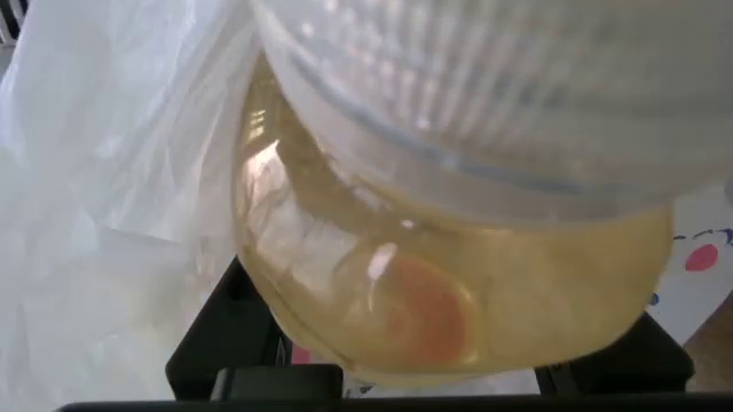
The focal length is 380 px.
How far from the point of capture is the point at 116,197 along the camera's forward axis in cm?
15.4

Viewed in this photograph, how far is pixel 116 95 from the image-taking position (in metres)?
0.130

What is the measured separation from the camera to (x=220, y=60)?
13.5 cm

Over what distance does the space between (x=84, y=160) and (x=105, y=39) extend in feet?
0.150

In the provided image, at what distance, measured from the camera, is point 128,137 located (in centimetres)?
14.0

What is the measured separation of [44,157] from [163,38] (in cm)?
6.5

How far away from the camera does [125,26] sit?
0.121 meters

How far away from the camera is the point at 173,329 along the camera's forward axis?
0.213 meters

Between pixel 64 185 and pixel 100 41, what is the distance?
0.056 m

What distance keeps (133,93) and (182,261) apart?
11.0cm

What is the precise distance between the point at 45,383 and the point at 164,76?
0.144 meters

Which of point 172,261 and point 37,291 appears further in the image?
point 172,261

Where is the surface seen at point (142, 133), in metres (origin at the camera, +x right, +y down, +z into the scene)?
(-0.084, -0.027, 0.141)

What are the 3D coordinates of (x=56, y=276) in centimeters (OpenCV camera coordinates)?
(-13.5, 3.2, 16.2)

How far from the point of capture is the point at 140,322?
0.657ft

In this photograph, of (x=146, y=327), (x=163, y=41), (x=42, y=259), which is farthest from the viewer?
(x=146, y=327)

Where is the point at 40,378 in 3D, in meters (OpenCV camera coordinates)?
(-0.140, 0.076, 0.160)

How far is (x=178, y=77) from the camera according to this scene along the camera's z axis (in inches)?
5.12

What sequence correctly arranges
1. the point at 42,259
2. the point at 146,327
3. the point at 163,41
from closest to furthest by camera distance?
the point at 163,41 → the point at 42,259 → the point at 146,327

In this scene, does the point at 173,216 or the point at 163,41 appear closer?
the point at 163,41

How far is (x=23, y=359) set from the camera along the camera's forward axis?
0.520ft

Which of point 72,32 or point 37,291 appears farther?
point 37,291

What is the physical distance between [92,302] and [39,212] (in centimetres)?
6.0
